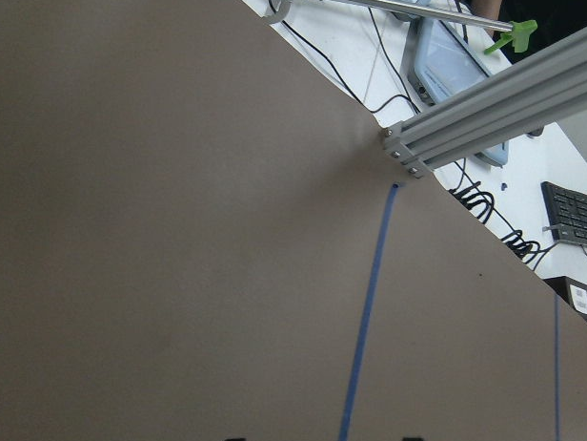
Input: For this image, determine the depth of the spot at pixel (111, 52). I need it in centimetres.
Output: 32.1 centimetres
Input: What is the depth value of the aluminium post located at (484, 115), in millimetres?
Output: 424 millimetres
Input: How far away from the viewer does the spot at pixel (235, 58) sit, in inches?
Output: 15.6 inches
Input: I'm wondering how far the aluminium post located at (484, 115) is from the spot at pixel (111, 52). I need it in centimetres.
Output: 33.2 centimetres
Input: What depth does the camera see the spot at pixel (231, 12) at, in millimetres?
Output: 408 millimetres
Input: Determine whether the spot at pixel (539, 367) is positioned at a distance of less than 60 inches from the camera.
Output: yes
